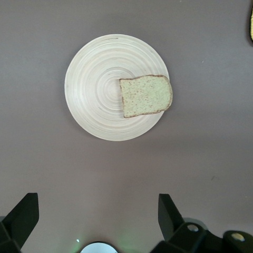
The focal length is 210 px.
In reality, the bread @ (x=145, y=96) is 143 mm wide.
